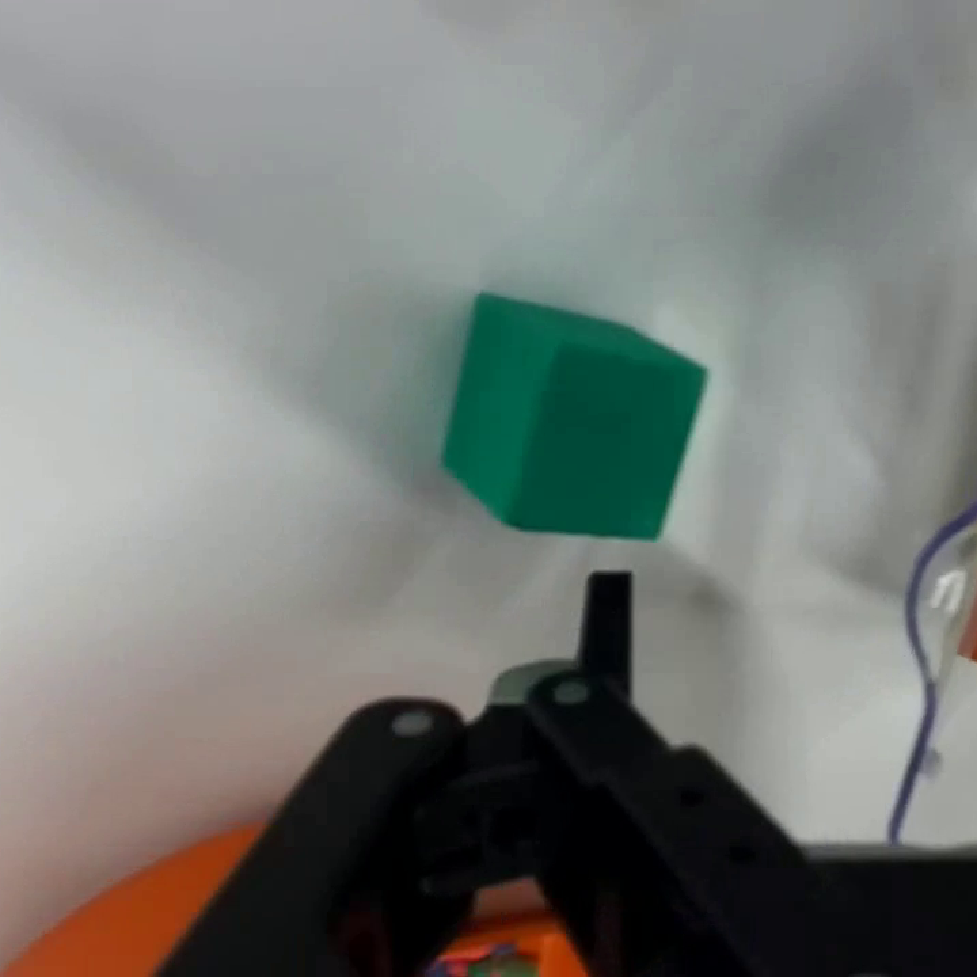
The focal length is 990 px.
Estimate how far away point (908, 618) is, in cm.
25.1
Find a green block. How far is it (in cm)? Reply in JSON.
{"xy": [596, 433], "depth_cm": 14.7}
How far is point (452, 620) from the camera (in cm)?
18.3
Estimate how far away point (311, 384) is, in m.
0.15
